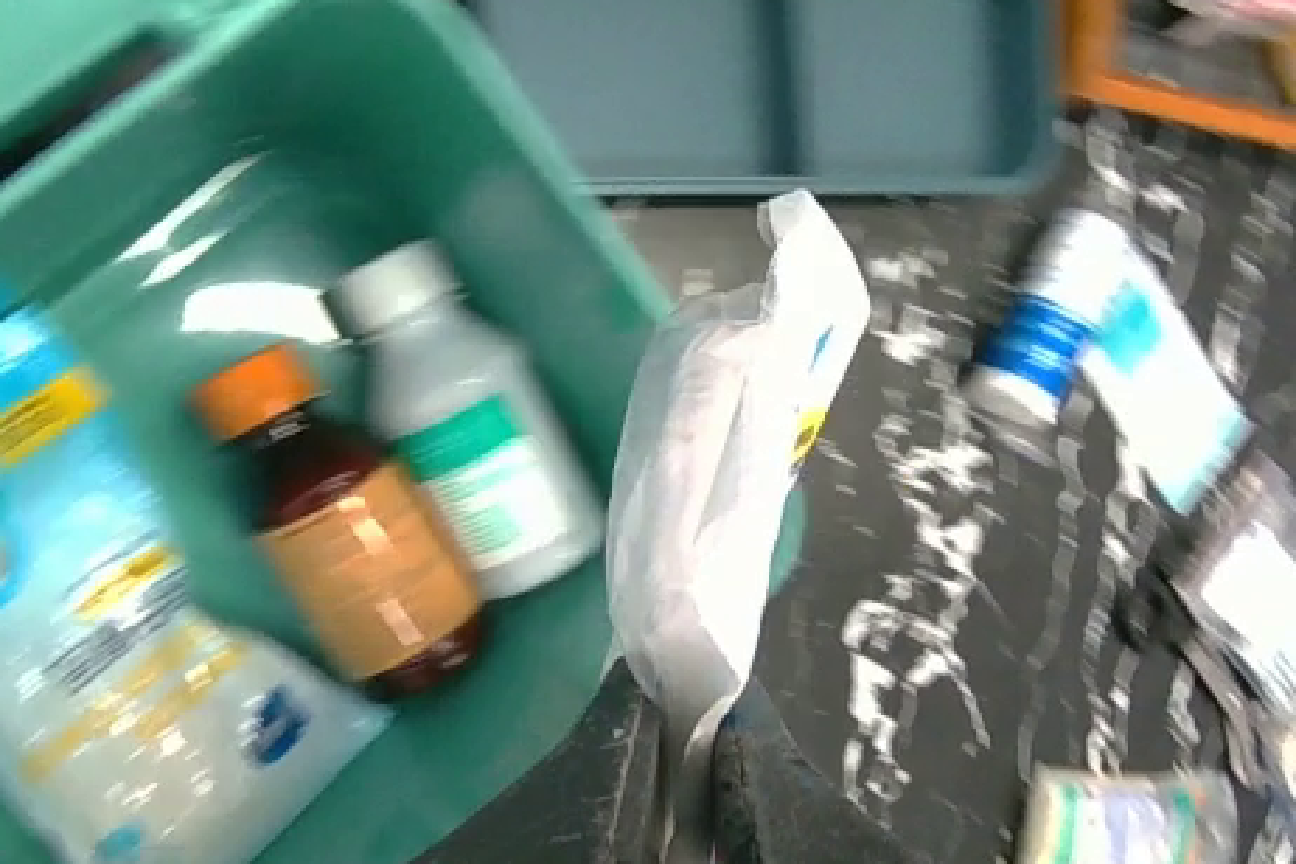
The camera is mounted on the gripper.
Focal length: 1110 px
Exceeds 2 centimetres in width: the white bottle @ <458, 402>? Yep.
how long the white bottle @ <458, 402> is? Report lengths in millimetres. Approx. 99 millimetres.
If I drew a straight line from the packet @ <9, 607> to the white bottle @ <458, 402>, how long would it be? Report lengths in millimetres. Approx. 123 millimetres.
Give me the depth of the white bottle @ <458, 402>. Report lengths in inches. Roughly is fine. Approx. 12 inches.
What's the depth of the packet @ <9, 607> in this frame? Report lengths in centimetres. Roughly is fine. Approx. 27 centimetres.
